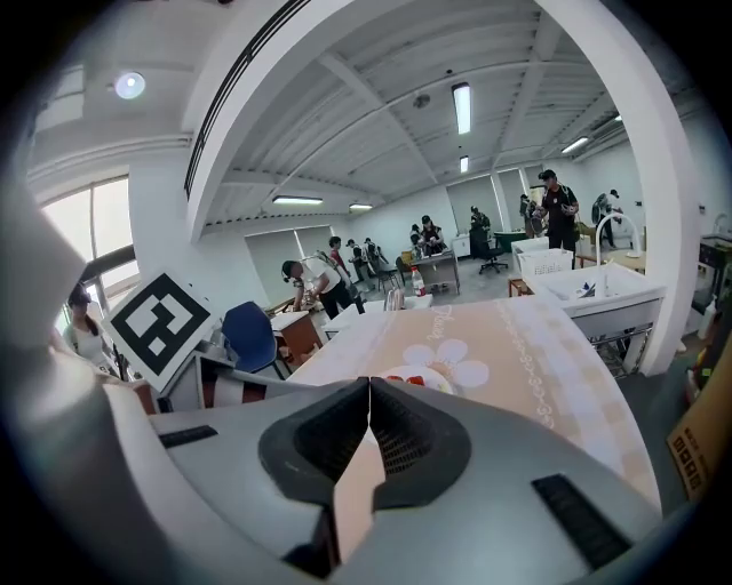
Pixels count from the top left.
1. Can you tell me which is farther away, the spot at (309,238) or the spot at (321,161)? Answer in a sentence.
The spot at (309,238) lies farther out.
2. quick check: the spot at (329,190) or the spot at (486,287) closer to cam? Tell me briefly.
the spot at (486,287)
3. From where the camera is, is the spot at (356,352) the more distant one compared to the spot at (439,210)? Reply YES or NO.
NO
